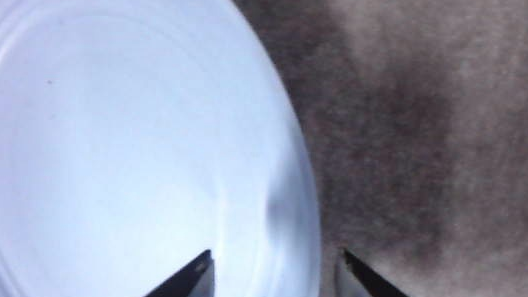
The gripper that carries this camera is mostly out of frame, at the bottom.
How far should the fingers shift up or down, in the wrist frame, to be in line with the plate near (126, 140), in inches? Answer in JSON. Use signs: + is down. Answer: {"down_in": -1.1}
Still short of the plate after the jaws advance 3.7 inches straight ahead? Answer in JSON. Answer: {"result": false}
In the photo, does the plate appear to the left of the hand? Answer in JSON. Answer: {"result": true}
